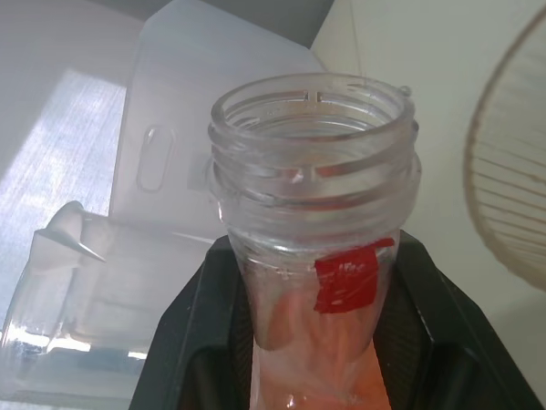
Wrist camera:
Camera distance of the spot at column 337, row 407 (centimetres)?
Approximately 8cm
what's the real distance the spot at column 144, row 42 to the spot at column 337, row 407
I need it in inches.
Approximately 13in
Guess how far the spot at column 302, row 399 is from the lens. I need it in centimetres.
Approximately 8cm
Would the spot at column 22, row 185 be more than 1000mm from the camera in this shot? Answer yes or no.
No
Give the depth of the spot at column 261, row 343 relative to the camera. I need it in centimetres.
Approximately 7cm
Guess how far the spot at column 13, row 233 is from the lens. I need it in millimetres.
Approximately 515mm
